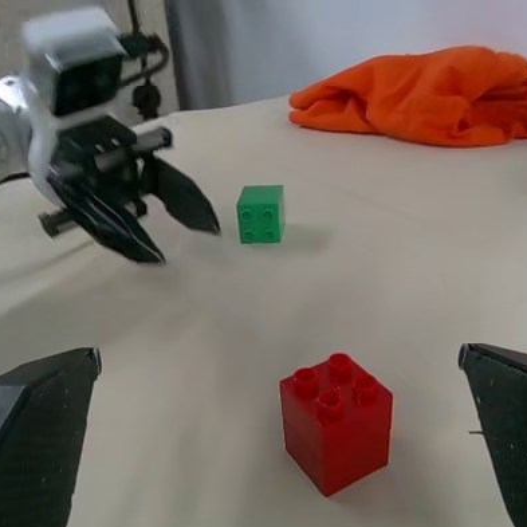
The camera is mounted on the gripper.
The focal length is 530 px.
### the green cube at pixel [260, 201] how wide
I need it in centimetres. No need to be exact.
3

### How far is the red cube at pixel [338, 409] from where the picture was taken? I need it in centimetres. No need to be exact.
19

